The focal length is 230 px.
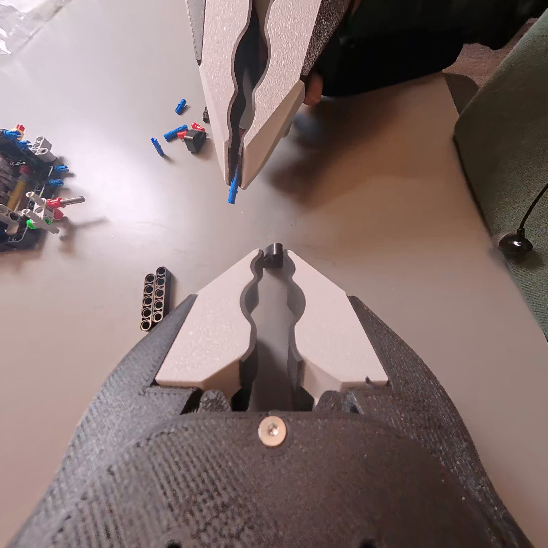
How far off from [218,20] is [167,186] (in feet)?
0.373

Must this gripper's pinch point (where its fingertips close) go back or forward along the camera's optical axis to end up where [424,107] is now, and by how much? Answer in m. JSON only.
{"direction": "forward", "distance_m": 0.073}

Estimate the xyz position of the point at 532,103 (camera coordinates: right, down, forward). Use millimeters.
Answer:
(161, -106, 143)

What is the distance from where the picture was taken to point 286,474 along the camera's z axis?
44 mm

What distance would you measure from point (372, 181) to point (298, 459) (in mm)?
204

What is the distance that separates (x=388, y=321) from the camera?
15.2 centimetres

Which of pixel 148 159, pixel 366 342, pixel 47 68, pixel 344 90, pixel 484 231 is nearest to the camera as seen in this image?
pixel 366 342

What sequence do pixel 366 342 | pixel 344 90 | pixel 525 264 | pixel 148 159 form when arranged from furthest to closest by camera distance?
pixel 344 90 → pixel 148 159 → pixel 525 264 → pixel 366 342

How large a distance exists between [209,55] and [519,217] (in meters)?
0.214

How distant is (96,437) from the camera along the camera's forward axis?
0.052 meters

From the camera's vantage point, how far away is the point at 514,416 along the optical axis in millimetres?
131

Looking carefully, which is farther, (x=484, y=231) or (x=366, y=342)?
(x=484, y=231)

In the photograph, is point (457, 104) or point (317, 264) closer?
point (317, 264)

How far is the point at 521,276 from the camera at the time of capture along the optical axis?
14.9 centimetres

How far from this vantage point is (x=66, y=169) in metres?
0.200

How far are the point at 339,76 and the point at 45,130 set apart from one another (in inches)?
11.55

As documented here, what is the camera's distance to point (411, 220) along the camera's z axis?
18.0 cm

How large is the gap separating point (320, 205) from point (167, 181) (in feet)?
0.436

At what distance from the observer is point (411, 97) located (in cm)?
23.1

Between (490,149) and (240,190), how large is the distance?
0.188 metres

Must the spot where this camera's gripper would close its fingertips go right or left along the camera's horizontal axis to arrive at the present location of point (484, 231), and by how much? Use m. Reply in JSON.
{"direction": "right", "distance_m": 0.159}

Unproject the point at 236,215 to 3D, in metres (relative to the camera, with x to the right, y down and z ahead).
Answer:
(-0.030, -0.047, 0.185)

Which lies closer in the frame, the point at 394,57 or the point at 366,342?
the point at 366,342

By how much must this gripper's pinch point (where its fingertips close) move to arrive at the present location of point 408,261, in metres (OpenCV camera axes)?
(0.098, 0.005, 0.015)

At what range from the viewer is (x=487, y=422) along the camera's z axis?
130 mm

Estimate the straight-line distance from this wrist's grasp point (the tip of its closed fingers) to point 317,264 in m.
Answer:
0.036

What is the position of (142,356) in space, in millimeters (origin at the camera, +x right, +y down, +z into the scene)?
(-40, 25, 70)
